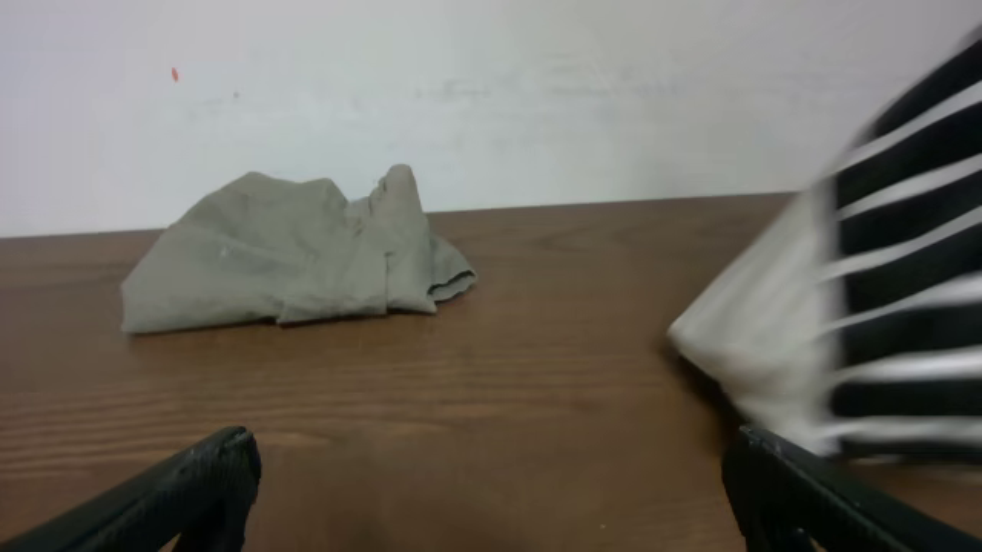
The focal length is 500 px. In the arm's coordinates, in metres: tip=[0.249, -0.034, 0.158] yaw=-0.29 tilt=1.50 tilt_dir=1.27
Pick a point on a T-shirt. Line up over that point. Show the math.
T-shirt: at (875, 307)
Spot straight below the gripper: below the image
Gap right in the image ≈ 0.183 m
Gap up in the image ≈ 0.129 m
Image right, in the arm's axes = (cos(yaw), sin(yaw)) = (cos(-0.29), sin(-0.29)) = (0.958, -0.286)
Image up, in the arm's axes = (-sin(yaw), cos(yaw)) = (0.286, 0.958)
Move = gap right * image right + gap up * image up = 0.183 * (0.958, -0.286) + 0.129 * (0.286, 0.958) = (0.212, 0.071) m
Goal = tip + move = (0.249, -0.034) + (0.212, 0.071) = (0.461, 0.037) m
Distance to move = sqrt(0.212^2 + 0.071^2) = 0.224 m
Lined up before moving (within 0.02 m)? 0.224 >= 0.02, so no
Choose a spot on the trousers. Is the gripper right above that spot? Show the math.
Trousers: at (292, 269)
Spot straight below the gripper: below the image
Gap right in the image ≈ -0.166 m
Gap up in the image ≈ 0.301 m
Image right, in the arm's axes = (cos(yaw), sin(yaw)) = (cos(-0.29), sin(-0.29)) = (0.958, -0.286)
Image up, in the arm's axes = (-sin(yaw), cos(yaw)) = (0.286, 0.958)
Move = gap right * image right + gap up * image up = -0.166 * (0.958, -0.286) + 0.301 * (0.286, 0.958) = (-0.073, 0.336) m
Goal = tip + move = (0.249, -0.034) + (-0.073, 0.336) = (0.176, 0.302) m
Distance to move = sqrt((-0.073)^2 + 0.336^2) = 0.344 m
Lined up (within 0.02 m)? 0.344 >= 0.02, so no
